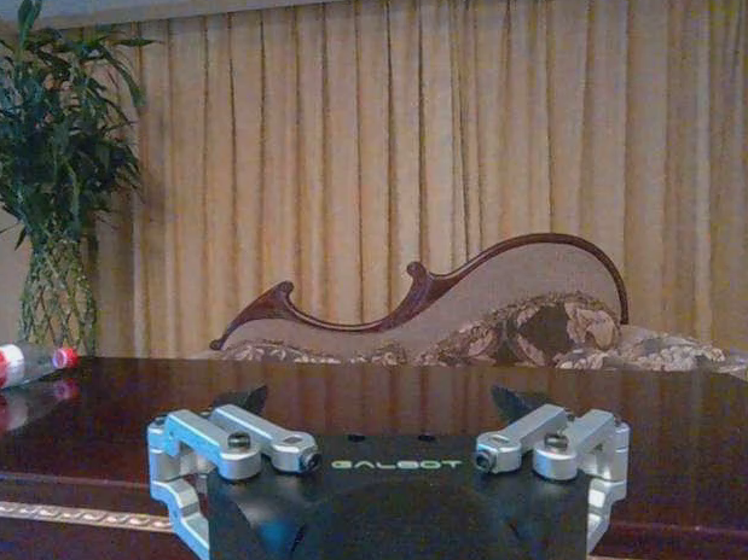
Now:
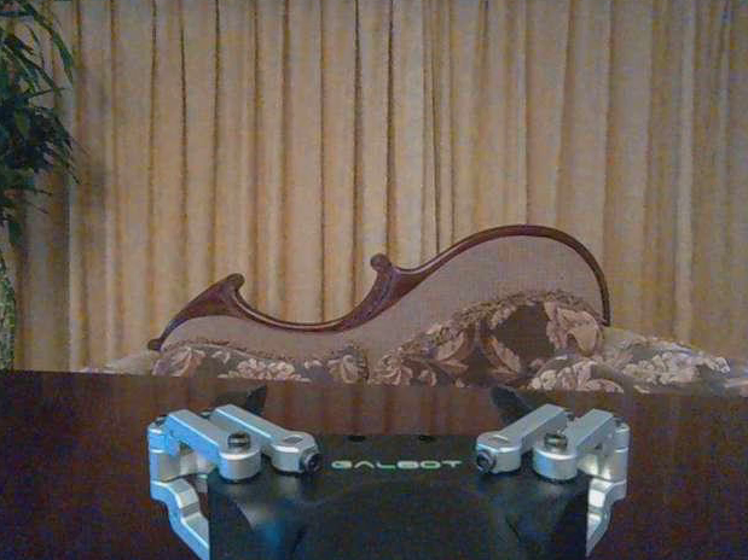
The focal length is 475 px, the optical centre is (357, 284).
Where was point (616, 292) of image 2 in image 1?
[638, 292]
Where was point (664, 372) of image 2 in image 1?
[669, 362]
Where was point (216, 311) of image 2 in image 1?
[270, 315]
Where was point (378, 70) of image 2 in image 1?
[410, 93]
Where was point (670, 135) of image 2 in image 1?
[687, 144]
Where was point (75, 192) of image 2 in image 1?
[139, 210]
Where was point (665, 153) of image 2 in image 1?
[682, 161]
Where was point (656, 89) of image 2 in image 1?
[673, 101]
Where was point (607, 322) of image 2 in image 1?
[625, 321]
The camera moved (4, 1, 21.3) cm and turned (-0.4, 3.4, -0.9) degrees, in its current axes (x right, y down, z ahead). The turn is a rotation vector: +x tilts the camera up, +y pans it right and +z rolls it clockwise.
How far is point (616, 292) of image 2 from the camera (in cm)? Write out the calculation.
Match in image 1: (638, 292)
Lens distortion: small
Corrected for the turn = (638, 292) rotated by (0.4, -3.4, 0.9) degrees = (601, 293)
Parallax in x = 601 - 616 = -15 px
Pixels from centre = 601 - 357 = 244 px
Depth = (focal length * move right - pixels from centre * move ahead) / parallax = (475 * 4 - 244 * 21.3) / (-15) = (1900 - 5197.2) / (-15) = -3297.2 / (-15) = 219.8 cm
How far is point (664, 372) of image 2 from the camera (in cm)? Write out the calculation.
Match in image 1: (669, 362)
Lens distortion: small
Corrected for the turn = (669, 362) rotated by (0.4, -3.4, 0.9) degrees = (629, 360)
Parallax in x = 629 - 664 = -35 px
Pixels from centre = 629 - 357 = 272 px
Depth = (focal length * move right - pixels from centre * move ahead) / parallax = (475 * 4 - 272 * 21.3) / (-35) = (1900 - 5793.6) / (-35) = -3893.6 / (-35) = 111.2 cm
